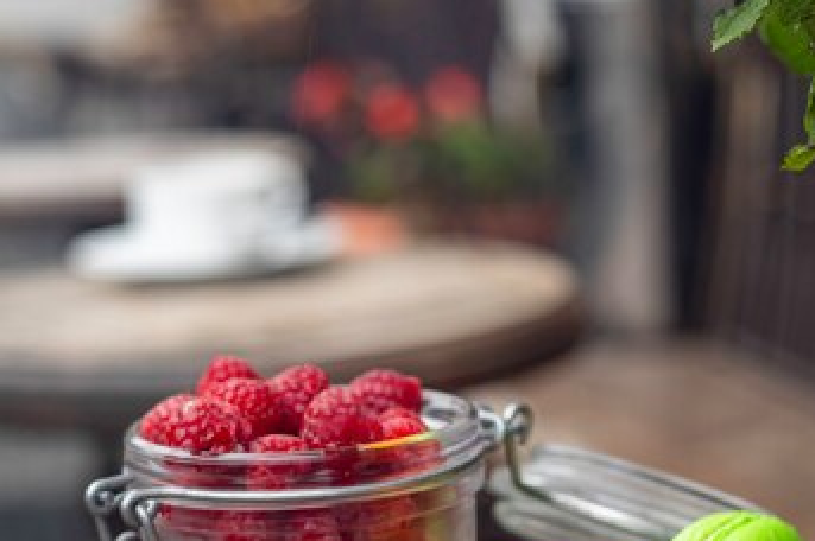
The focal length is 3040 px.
**i need the depth for the white saucer near (196, 264)
(Unit: feet) Round it. Leave out the unit.**
5

**Estimate depth: the point at (155, 252). (Unit: feet) Round it. Leave out the unit.**
5

**does the point at (5, 411) sit closer to the lens than the point at (792, 447) does**
yes

**Based on this photo, what's the distance between the white saucer near (196, 264) and the point at (229, 506), in feet? Round it. Leave out the unit.**
3

